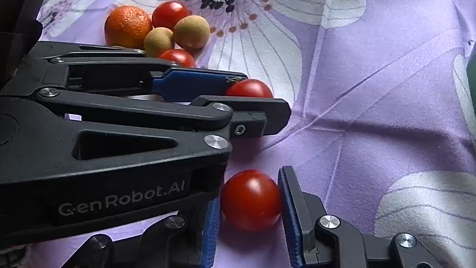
Input: Jaw opening for the small tan fruit @ (190,32)? Roughly is fine. Spell it out.
Output: Three centimetres
